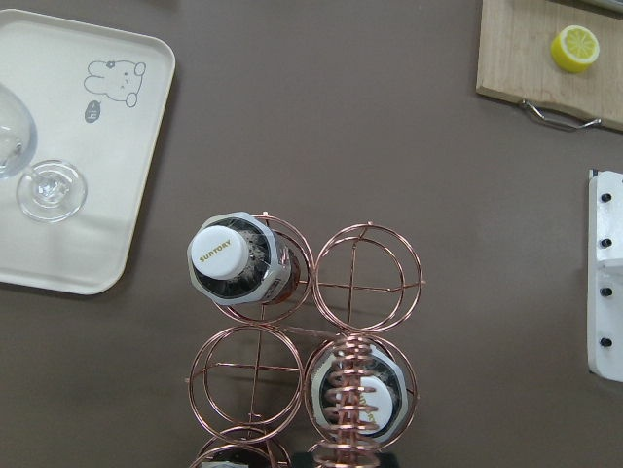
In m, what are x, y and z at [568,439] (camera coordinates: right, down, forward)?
(0.289, 0.227, 0.506)

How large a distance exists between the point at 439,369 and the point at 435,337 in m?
0.03

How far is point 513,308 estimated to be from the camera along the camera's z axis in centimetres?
53.4

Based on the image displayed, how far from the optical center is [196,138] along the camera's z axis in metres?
0.53

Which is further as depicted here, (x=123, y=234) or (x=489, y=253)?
(x=489, y=253)

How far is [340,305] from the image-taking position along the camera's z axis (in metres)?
0.51

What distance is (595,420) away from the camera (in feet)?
1.69

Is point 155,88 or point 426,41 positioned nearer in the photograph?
point 155,88

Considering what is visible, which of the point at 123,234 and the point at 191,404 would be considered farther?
the point at 123,234

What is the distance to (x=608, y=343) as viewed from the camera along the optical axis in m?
0.52

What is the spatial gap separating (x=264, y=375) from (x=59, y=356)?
0.675 feet

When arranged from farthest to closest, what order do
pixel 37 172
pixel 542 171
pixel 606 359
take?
pixel 542 171 > pixel 606 359 > pixel 37 172

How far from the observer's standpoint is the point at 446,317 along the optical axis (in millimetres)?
520

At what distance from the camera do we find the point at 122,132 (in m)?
0.52

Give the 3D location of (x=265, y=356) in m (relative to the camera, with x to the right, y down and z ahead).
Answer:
(-0.050, 0.127, 0.482)

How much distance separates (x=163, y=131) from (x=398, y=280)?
1.058ft

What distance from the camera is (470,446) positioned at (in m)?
0.49

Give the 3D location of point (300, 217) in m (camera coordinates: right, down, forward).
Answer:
(-0.013, -0.022, 0.524)

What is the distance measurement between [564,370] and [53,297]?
0.57 metres

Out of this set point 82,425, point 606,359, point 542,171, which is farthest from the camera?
point 542,171

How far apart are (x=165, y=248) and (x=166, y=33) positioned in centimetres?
27.0

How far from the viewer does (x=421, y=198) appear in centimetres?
55.1

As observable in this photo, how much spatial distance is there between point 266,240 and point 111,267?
24.7cm
